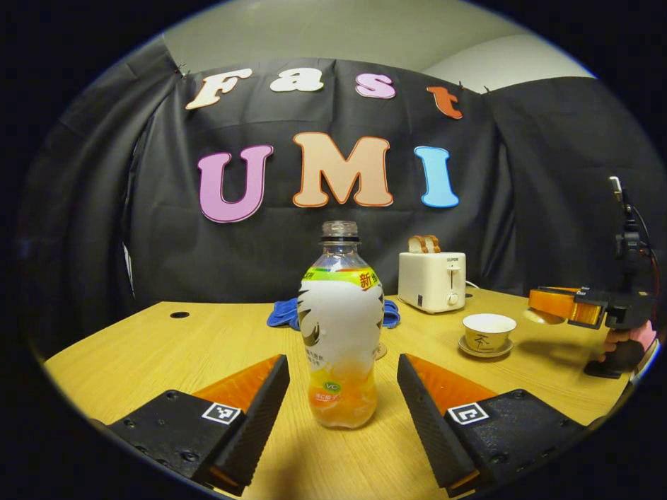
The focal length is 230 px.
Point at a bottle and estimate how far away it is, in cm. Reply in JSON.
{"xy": [340, 294], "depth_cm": 13.6}
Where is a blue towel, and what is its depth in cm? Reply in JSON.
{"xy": [283, 315], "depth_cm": 50.3}
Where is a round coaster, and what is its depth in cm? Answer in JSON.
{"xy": [462, 345], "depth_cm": 29.5}
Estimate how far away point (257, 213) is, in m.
0.745
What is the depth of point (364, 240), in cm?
83.2
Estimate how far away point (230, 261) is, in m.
0.737
